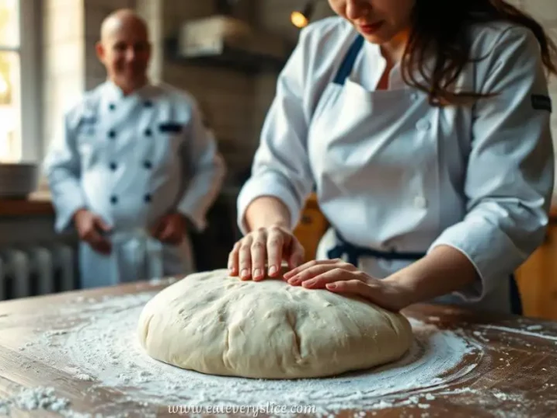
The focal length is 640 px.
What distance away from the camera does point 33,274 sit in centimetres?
269

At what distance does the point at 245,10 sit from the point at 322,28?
2424 mm

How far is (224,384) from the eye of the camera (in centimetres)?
90

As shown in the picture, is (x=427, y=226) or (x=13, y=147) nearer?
(x=427, y=226)

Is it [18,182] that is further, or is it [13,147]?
[13,147]

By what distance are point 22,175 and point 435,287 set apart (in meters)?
1.92

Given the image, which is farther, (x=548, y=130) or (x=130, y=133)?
(x=130, y=133)

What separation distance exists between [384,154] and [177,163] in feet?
4.99

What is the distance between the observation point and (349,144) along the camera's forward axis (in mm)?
1363

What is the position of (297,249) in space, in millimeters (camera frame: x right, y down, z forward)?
(36, 79, 1253)

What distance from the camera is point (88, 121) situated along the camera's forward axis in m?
2.64

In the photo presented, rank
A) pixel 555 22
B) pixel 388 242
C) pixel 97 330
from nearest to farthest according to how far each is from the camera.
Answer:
pixel 97 330 < pixel 388 242 < pixel 555 22

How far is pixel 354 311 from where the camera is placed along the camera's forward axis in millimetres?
1029

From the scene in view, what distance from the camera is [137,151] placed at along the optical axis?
2.59 m

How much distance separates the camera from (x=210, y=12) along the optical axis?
3.49m

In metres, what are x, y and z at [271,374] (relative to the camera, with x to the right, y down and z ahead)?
(-0.01, 0.24, 0.93)

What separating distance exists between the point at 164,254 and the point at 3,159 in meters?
0.97

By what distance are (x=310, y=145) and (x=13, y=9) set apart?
2172 mm

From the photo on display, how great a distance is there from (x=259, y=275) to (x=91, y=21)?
7.29 ft

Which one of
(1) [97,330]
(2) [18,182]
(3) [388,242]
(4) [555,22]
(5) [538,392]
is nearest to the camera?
(5) [538,392]

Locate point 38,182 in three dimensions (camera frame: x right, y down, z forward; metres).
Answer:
(-1.08, -0.12, 2.84)

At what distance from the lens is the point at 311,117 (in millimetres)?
1466

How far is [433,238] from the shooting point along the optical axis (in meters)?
1.35
